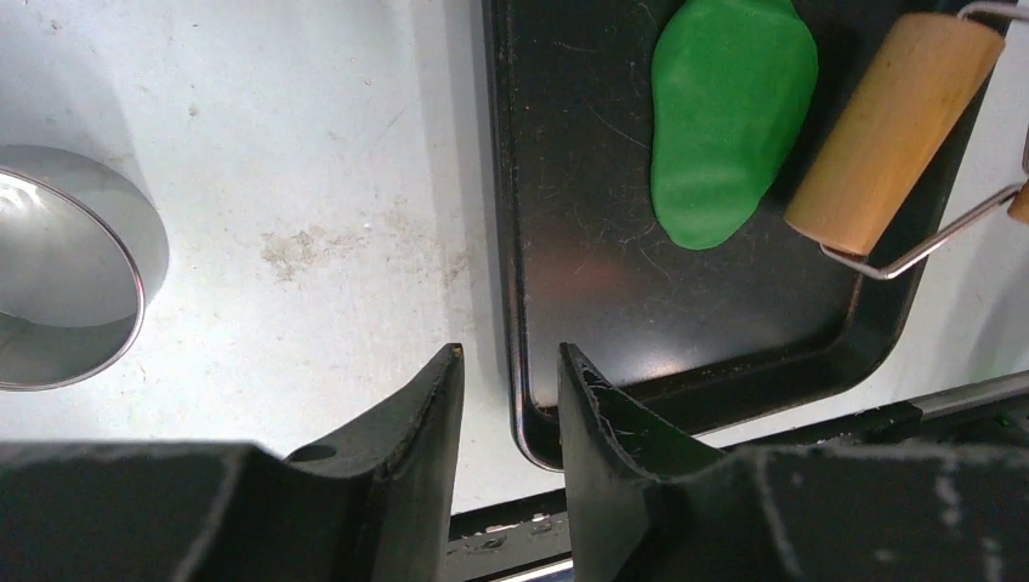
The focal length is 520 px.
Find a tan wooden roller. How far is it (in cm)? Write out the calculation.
Location: (937, 55)
Opposite edges: (851, 102), (934, 154)
Size in the image = √((934 − 851)² + (154 − 102)²) = 98 px
Real size ≈ 3.9 cm
Depth = focal length × real size ÷ size in the image = 520 × 3.9 ÷ 98 = 20.7 cm
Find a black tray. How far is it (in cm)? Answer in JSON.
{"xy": [738, 330], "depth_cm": 29.9}
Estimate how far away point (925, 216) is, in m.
0.274
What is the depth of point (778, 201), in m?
0.267
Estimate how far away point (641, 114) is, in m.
0.223
